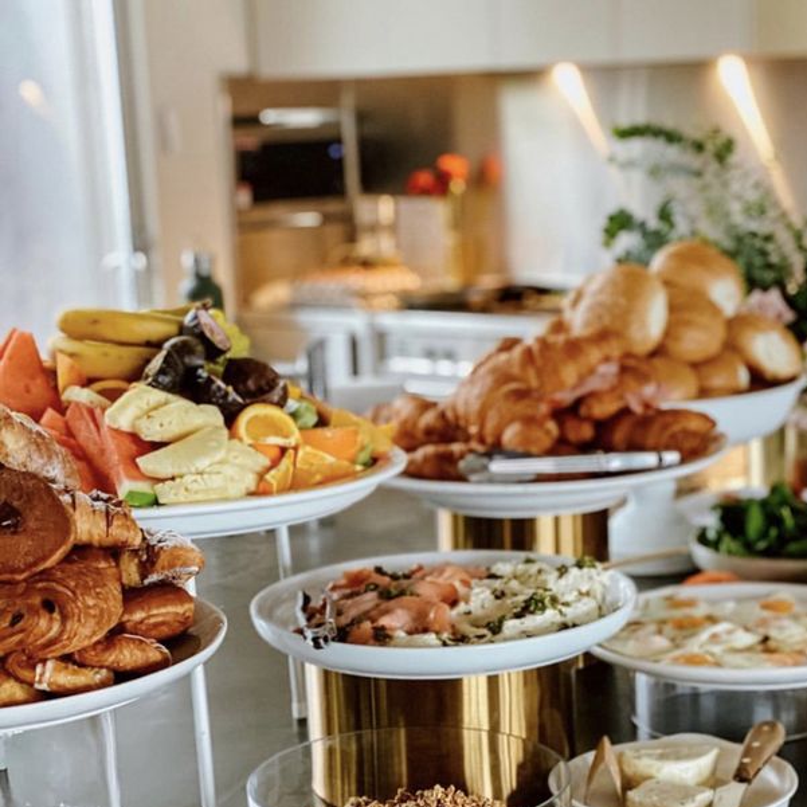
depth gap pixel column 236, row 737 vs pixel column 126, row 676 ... 0.51 m
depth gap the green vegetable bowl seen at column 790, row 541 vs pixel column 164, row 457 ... 0.72 m
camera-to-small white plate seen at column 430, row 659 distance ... 1.92 m
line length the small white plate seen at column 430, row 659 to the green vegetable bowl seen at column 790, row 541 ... 0.79 m
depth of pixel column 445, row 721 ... 1.97 m
